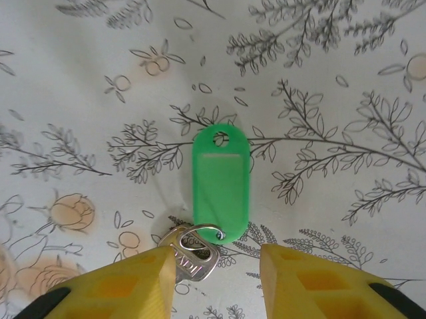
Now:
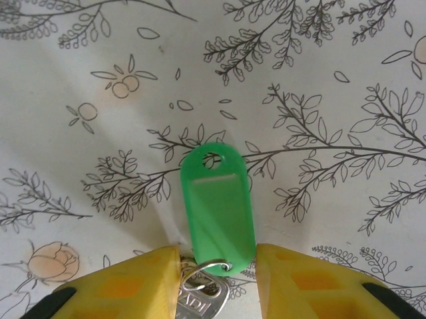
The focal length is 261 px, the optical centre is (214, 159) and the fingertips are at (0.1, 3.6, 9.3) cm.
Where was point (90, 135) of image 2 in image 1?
[121, 103]
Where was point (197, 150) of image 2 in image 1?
[210, 128]
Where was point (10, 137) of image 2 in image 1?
[53, 97]
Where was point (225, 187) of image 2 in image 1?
[230, 163]
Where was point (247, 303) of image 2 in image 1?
[236, 273]
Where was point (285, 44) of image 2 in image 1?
[297, 47]
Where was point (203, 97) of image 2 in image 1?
[221, 83]
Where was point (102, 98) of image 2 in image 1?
[136, 73]
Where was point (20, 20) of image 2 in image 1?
[79, 1]
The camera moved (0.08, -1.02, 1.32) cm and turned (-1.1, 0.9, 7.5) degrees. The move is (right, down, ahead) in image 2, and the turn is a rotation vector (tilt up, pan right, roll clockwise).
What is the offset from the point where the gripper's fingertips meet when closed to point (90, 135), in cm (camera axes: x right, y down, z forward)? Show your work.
Match in image 1: (121, 103)
Lens distortion: small
Corrected for the turn = (121, 103) rotated by (1.1, -0.9, -7.5) degrees = (109, 110)
Disparity in y = 110 − 135 = -25 px
Pixels from centre = 110 − 159 = -49 px
Depth = (focal length × move down − pixels from centre × move ahead) / disparity = (261 × (-1.02) − (-49) × 1.32) / (-25) = (-266.22 − (-64.68)) / (-25) = -201.54 / (-25) = 8.1 cm
Right of the camera = (x − centre x) × depth / focal length = (90 − 214) × 8.1 / 261 = -3.8 cm
Down from the camera = (y − centre y) × depth / focal length = (135 − 159) × 8.1 / 261 = -0.7 cm
From the fingertips = (right, down, depth) − fingertips = (-3.8, -0.7, 8.1) − (0.1, 3.6, 9.3) = (-3.9, -4.3, -1.2) cm
Is that point where the fingertips would close? no
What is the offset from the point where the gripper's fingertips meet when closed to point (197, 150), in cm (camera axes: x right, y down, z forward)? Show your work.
Match in image 1: (210, 128)
Lens distortion: small
Corrected for the turn = (210, 128) rotated by (1.1, -0.9, -7.5) degrees = (202, 124)
Disparity in y = 124 − 150 = -26 px
Pixels from centre = 124 − 159 = -35 px
Depth = (focal length × move down − pixels from centre × move ahead) / disparity = (261 × (-1.02) − (-35) × 1.32) / (-26) = (-266.22 − (-46.2)) / (-26) = -220.02 / (-26) = 8.5 cm
Right of the camera = (x − centre x) × depth / focal length = (197 − 214) × 8.5 / 261 = -0.6 cm
Down from the camera = (y − centre y) × depth / focal length = (150 − 159) × 8.5 / 261 = -0.3 cm
From the fingertips = (right, down, depth) − fingertips = (-0.6, -0.3, 8.5) − (0.1, 3.6, 9.3) = (-0.7, -3.9, -0.8) cm
Is that point where the fingertips would close? no
